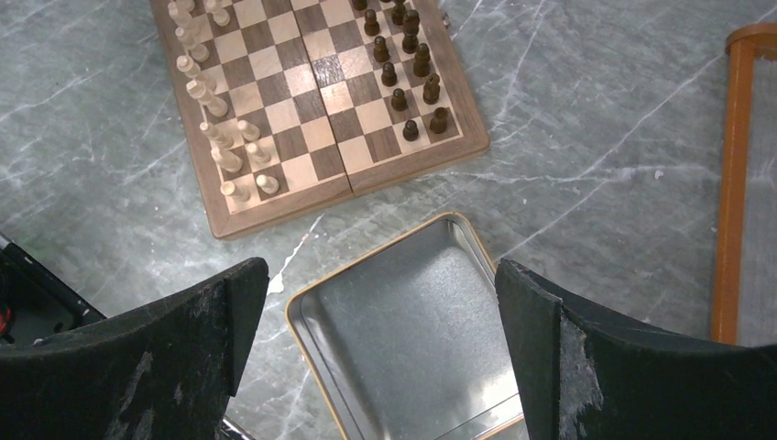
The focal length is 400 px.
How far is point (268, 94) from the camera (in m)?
0.404
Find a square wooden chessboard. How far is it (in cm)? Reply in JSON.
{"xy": [290, 64], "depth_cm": 40.7}
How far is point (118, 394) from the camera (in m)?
0.071
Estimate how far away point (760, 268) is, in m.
0.388
